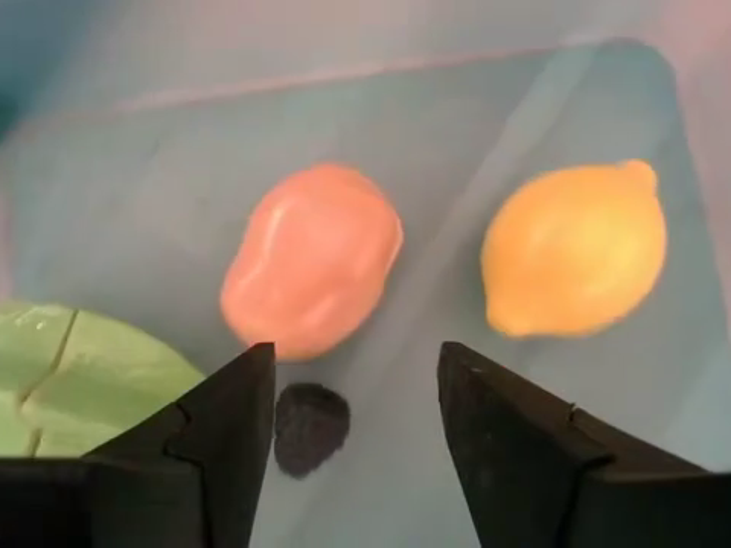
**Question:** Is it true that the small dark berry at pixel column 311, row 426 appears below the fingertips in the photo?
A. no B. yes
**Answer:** B. yes

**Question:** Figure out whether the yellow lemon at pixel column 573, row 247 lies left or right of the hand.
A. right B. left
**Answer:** A. right

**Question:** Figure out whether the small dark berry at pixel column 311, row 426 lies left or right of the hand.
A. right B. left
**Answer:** B. left

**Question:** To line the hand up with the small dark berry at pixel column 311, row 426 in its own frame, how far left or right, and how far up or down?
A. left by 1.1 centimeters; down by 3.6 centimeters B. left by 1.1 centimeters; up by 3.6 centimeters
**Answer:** A. left by 1.1 centimeters; down by 3.6 centimeters

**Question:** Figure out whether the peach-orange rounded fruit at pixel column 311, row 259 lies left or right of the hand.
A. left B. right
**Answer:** A. left

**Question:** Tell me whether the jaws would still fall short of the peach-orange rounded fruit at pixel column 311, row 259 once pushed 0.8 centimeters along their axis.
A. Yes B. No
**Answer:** A. Yes

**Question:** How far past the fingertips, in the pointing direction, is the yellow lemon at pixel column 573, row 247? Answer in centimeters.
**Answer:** 1.7 centimeters

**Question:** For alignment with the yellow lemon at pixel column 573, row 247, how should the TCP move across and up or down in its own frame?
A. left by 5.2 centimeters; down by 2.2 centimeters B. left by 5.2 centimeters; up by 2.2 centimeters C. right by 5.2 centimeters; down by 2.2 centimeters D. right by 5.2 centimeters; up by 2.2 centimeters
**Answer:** D. right by 5.2 centimeters; up by 2.2 centimeters

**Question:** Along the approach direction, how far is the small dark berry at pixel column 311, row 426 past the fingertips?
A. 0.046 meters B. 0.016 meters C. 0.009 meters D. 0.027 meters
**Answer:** D. 0.027 meters

